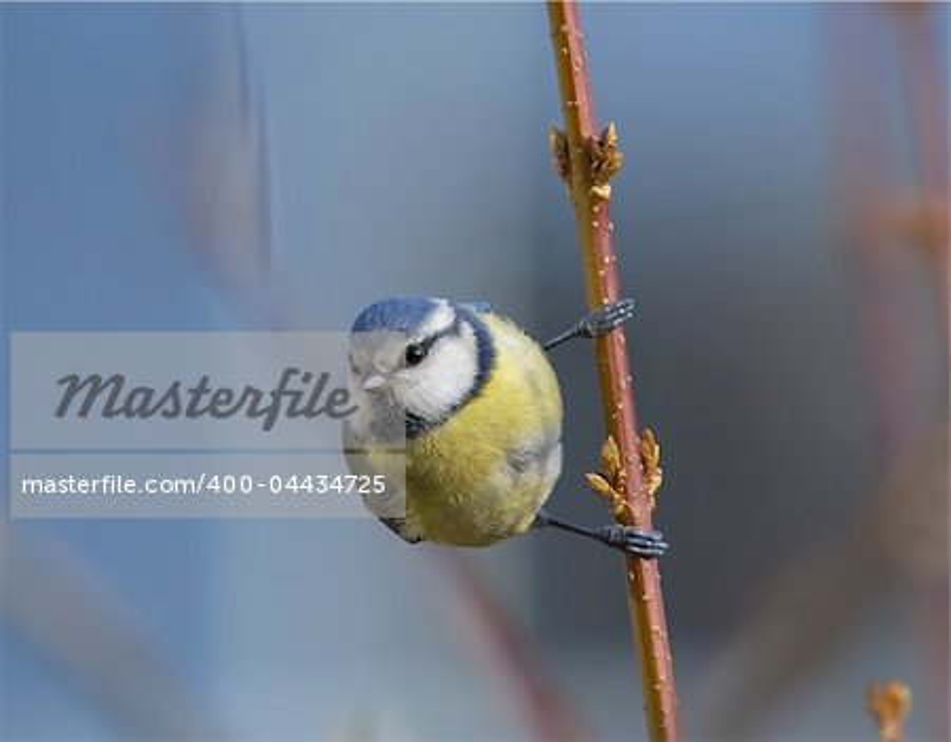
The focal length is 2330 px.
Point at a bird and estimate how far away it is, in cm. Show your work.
Location: (465, 423)
Edge pixels: (364, 309), (635, 554)
Span in the image = √((635 − 364)² + (554 − 309)²) = 365 px
Actual span ≈ 7.8 cm
Depth = focal length × actual span / span in the image = 2330 × 7.8 / 365 = 49.8 cm
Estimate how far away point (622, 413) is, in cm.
40.9
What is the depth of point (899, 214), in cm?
40.5
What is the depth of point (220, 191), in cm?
42.1
